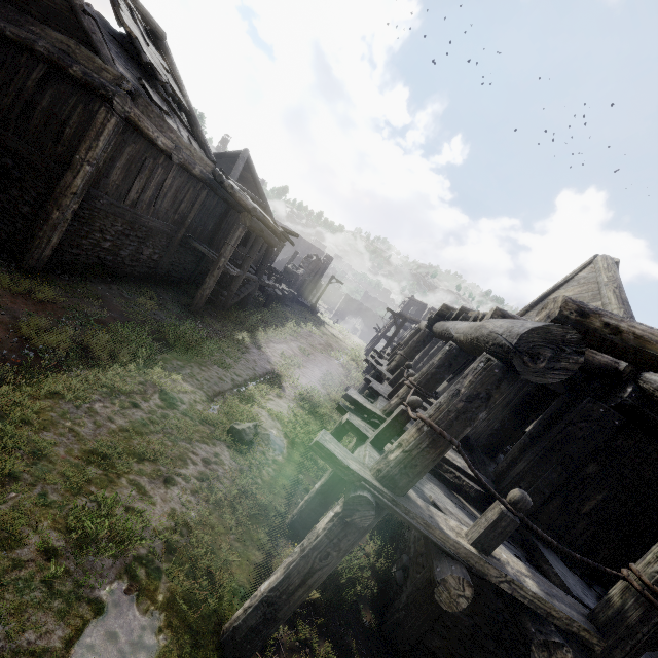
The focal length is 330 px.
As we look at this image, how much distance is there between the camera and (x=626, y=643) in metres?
2.83

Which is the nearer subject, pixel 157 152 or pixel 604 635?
pixel 604 635

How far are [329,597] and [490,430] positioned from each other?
15.1 ft

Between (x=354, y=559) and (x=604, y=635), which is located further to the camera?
(x=354, y=559)

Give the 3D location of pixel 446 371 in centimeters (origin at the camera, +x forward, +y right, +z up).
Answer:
(564, 202, -73)

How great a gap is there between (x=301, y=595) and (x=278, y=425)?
556 centimetres

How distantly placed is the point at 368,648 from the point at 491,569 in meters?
3.39

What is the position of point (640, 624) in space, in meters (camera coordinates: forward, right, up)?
(2.84, 2.68, -2.55)

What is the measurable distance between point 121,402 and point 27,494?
241 centimetres

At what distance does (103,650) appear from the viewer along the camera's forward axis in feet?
9.95

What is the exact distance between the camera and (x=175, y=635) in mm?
3512

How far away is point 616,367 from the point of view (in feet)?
17.0

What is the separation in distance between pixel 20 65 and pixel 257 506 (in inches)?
483

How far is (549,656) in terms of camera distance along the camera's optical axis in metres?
2.83

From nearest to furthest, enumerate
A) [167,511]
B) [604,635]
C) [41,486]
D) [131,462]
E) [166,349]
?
1. [604,635]
2. [41,486]
3. [167,511]
4. [131,462]
5. [166,349]

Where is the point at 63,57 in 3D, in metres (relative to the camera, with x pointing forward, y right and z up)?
(8.31, -6.71, 6.87)

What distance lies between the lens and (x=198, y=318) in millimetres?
13289

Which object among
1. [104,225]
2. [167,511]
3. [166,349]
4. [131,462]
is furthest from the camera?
[104,225]

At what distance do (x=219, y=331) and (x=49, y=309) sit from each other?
6065mm

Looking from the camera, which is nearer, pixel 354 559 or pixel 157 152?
pixel 354 559

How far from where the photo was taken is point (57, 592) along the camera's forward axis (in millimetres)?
3213

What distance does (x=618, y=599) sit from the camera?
3020mm

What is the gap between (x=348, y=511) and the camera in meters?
3.13
